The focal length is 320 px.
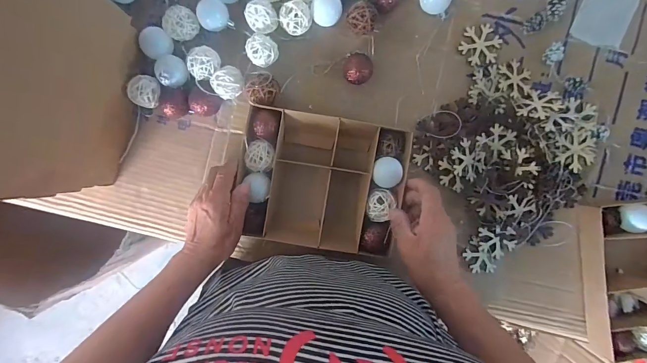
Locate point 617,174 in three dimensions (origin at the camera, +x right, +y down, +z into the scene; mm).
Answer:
(409, -9, 452)

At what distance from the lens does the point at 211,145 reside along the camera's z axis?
439mm

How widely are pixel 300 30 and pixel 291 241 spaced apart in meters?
0.27

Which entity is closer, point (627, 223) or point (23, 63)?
point (23, 63)

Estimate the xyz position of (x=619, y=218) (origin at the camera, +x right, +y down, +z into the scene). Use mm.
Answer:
(383, 48, 420)

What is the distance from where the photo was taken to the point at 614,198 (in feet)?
1.50

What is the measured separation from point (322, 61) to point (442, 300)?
32.0 centimetres

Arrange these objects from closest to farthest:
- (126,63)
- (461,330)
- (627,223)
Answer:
(461,330)
(126,63)
(627,223)

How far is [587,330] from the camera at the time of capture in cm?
45.9

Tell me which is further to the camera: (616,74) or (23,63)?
(616,74)

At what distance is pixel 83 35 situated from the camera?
29.9 centimetres

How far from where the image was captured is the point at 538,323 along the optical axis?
18.29 inches

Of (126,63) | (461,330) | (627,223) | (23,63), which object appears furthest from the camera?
(627,223)

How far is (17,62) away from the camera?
0.24 metres

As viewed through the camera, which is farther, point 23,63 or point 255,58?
point 255,58

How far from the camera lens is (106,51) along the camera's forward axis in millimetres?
336

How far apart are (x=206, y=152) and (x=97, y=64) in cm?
15.3

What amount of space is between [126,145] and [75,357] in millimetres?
249

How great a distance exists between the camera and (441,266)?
343mm

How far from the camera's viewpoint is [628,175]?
0.45m

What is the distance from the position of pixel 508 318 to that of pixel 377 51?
41.8 cm

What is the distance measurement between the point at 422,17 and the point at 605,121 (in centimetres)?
28.0

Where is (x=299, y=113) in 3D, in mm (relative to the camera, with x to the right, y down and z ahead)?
(-30, -85, 403)
